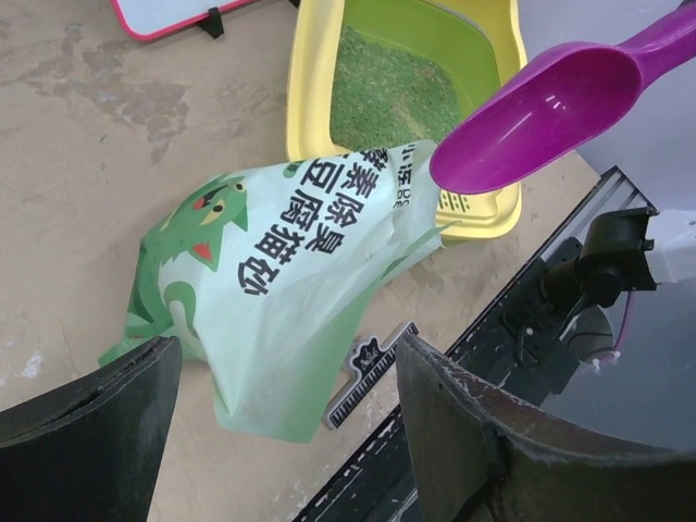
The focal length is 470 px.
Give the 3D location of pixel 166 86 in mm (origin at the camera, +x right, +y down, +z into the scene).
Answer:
(-212, -204, 532)

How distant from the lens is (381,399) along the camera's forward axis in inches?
19.16

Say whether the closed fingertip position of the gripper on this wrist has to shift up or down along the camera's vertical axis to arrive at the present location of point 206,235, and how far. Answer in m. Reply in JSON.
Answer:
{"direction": "up", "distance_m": 0.045}

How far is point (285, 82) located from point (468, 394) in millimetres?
580

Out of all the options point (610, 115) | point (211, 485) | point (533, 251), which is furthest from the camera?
point (533, 251)

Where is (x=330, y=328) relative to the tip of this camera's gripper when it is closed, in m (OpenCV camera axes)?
(0.007, 0.018, 0.159)

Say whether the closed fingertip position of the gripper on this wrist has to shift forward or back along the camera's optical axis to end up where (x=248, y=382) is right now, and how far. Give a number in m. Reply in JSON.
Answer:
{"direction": "forward", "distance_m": 0.126}

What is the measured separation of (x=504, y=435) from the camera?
2.87 inches

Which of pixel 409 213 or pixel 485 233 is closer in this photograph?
pixel 409 213

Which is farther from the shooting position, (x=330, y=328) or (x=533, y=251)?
(x=533, y=251)

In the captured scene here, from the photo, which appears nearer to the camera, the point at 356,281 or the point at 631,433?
the point at 356,281

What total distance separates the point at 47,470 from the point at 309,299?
23.9cm

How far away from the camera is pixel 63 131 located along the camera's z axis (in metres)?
0.463

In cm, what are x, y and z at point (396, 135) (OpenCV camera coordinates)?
(6.3, -16.7, 63.2)

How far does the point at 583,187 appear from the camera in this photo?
0.752m

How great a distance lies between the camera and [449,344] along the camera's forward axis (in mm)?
546

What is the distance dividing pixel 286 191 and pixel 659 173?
66.5 centimetres

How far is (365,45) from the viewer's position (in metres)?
0.676

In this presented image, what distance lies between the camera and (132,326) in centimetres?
37.9

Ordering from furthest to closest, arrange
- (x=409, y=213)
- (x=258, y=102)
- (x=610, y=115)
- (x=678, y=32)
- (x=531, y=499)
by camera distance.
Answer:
(x=258, y=102) → (x=409, y=213) → (x=610, y=115) → (x=678, y=32) → (x=531, y=499)

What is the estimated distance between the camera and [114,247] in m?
0.438

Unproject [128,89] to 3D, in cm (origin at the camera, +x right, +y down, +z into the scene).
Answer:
(-24.9, -19.4, 51.1)

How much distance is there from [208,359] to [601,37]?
28.45 inches

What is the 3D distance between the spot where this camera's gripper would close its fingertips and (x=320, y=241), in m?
0.184

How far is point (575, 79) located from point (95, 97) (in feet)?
1.533

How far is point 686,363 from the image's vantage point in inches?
26.47

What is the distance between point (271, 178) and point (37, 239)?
0.797 feet
